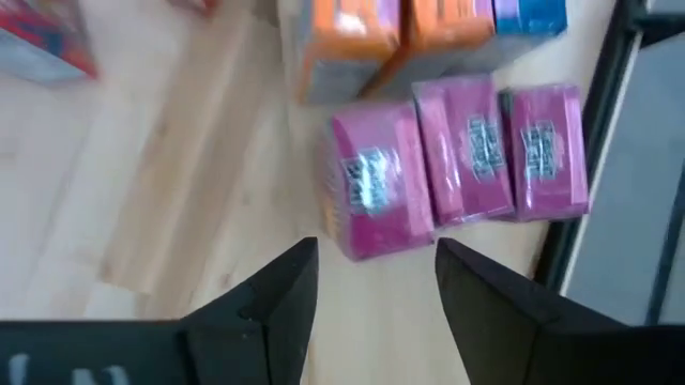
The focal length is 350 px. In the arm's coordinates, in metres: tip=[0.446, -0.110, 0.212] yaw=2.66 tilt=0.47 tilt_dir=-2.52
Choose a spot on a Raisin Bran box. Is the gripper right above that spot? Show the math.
Raisin Bran box: at (371, 172)
Going straight down, the gripper lands at: (308, 228)
Gap right in the image ≈ 0.014 m
Gap up in the image ≈ 0.031 m
Image right, in the arm's axes = (cos(yaw), sin(yaw)) = (cos(2.66), sin(2.66)) = (-0.886, 0.463)
Image up, in the arm's axes = (-sin(yaw), cos(yaw)) = (-0.463, -0.886)
Move = gap right × image right + gap up × image up = 0.014 × (-0.886, 0.463) + 0.031 × (-0.463, -0.886) = (-0.027, -0.021) m
Target = tip + move = (0.446, -0.110) + (-0.027, -0.021) = (0.419, -0.131) m
Distance to move = √((-0.027)² + (-0.021)²) = 0.034 m
Lined up (within 0.02 m)? 0.034 ≥ 0.02, so no
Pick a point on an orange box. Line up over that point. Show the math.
Orange box: at (348, 28)
Going straight down, the gripper lands at: (308, 228)
Gap right in the image ≈ 0.000 m
Gap up in the image ≈ 0.095 m
Image right, in the arm's axes = (cos(yaw), sin(yaw)) = (cos(2.66), sin(2.66)) = (-0.886, 0.463)
Image up, in the arm's axes = (-sin(yaw), cos(yaw)) = (-0.463, -0.886)
Move = gap right × image right + gap up × image up = 0.000 × (-0.886, 0.463) + 0.095 × (-0.463, -0.886) = (-0.044, -0.084) m
Target = tip + move = (0.446, -0.110) + (-0.044, -0.084) = (0.402, -0.194) m
Distance to move = √((-0.044)² + (-0.084)²) = 0.095 m
Lined up before the move (within 0.02 m)? 0.095 ≥ 0.02, so no
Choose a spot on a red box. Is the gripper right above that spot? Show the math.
Red box: at (46, 57)
Going straight down, the gripper lands at: (308, 228)
Gap right in the image ≈ -0.180 m
Gap up in the image ≈ 0.115 m
Image right, in the arm's axes = (cos(yaw), sin(yaw)) = (cos(2.66), sin(2.66)) = (-0.886, 0.463)
Image up, in the arm's axes = (-sin(yaw), cos(yaw)) = (-0.463, -0.886)
Move = gap right × image right + gap up × image up = -0.180 × (-0.886, 0.463) + 0.115 × (-0.463, -0.886) = (0.106, -0.185) m
Target = tip + move = (0.446, -0.110) + (0.106, -0.185) = (0.552, -0.295) m
Distance to move = √(0.106² + (-0.185)²) = 0.213 m
Lined up (within 0.02 m)? 0.213 ≥ 0.02, so no
